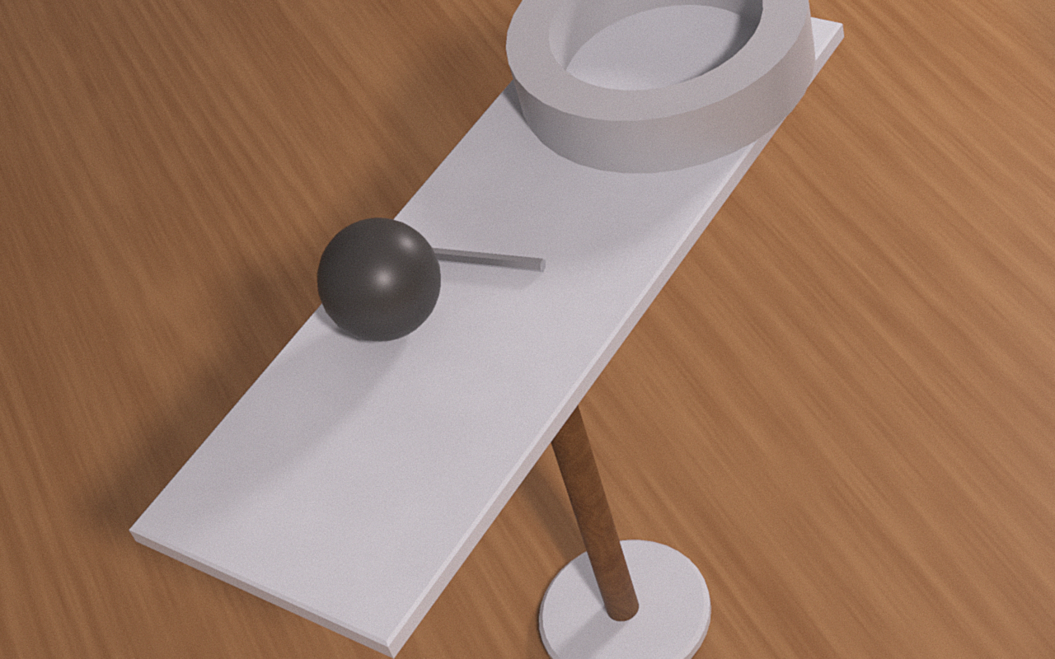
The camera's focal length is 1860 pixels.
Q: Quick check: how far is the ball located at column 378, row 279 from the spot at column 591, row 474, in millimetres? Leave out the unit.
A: 155
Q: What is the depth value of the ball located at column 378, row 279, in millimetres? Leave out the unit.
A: 577
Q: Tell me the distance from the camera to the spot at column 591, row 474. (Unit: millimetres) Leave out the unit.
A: 697
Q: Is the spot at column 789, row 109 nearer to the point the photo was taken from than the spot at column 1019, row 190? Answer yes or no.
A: yes
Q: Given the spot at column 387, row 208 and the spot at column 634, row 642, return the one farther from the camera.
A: spot at column 387, row 208
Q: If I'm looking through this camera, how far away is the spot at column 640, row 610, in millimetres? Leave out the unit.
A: 765
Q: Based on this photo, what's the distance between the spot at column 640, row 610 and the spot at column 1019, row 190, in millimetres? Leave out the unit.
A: 291
